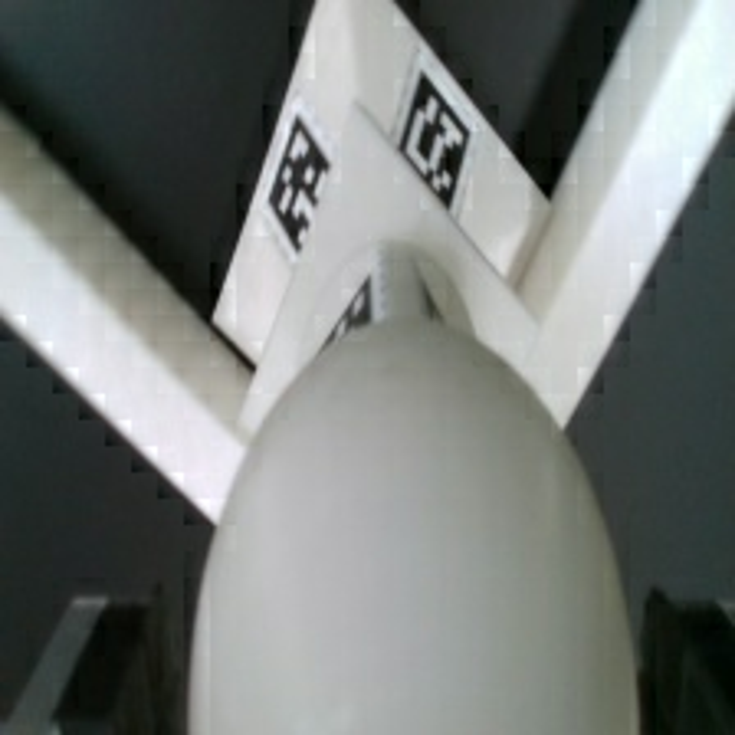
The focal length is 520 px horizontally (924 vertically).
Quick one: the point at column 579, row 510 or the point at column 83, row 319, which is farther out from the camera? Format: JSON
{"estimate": "point at column 83, row 319"}
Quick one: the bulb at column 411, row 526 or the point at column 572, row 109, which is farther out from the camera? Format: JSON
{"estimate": "point at column 572, row 109"}
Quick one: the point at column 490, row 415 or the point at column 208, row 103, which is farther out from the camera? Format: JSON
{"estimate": "point at column 208, row 103"}
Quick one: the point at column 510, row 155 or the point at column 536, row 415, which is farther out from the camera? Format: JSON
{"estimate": "point at column 510, row 155"}
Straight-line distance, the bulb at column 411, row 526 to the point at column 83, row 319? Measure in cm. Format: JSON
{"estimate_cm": 14.3}
